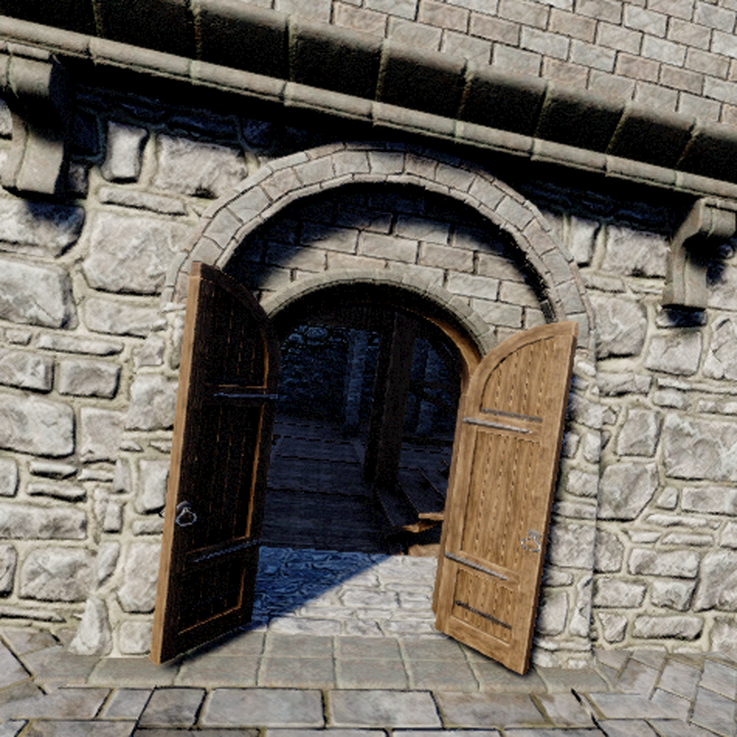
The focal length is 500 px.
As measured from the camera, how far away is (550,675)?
143 inches

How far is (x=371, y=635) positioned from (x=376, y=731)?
1069 millimetres

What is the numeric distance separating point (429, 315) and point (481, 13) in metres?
2.13

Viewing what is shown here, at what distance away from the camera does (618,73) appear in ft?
12.2

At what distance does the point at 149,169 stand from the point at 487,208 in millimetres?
2477

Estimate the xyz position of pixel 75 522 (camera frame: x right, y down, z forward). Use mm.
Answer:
(-2127, 1139, 3750)

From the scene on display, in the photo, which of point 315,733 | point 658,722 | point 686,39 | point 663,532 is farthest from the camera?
point 663,532

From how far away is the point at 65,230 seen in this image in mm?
3741

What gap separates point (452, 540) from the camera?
4004mm

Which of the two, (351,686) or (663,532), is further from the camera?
(663,532)

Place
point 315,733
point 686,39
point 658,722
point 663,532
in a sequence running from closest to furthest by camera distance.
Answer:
1. point 315,733
2. point 658,722
3. point 686,39
4. point 663,532

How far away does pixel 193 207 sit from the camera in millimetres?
3815

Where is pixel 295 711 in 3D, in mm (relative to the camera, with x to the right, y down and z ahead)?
(-460, 2206, 3082)

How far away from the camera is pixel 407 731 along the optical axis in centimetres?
295

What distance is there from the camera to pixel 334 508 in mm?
7810

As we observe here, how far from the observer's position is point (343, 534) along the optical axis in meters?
6.60

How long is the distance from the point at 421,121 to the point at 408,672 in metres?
4.01

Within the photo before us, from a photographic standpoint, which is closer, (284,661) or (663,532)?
(284,661)

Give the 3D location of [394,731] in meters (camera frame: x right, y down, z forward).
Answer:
(0.17, 2.29, 2.96)

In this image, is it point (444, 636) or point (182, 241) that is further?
point (444, 636)

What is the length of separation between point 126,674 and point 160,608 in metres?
0.50

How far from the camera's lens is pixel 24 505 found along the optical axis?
372 centimetres

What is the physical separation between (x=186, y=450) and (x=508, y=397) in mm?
2352
